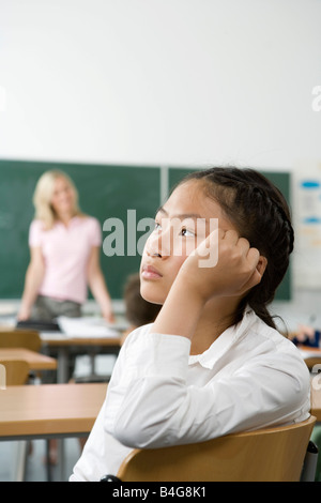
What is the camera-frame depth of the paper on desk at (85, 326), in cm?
331.8
